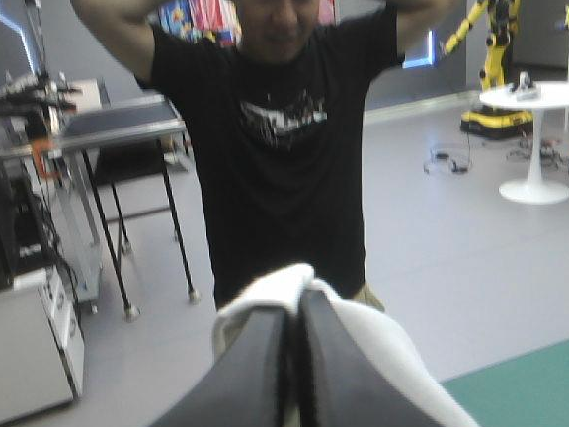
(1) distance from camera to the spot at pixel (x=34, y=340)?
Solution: approx. 2.1 meters
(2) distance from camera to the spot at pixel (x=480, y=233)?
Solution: approx. 3.0 meters
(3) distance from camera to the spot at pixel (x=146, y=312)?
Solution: approx. 2.9 meters
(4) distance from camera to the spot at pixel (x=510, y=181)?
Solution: approx. 3.7 meters
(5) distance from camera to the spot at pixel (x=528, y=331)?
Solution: approx. 2.2 meters
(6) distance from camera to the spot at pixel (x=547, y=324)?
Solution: approx. 2.2 meters
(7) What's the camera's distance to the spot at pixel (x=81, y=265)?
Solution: approx. 3.0 meters
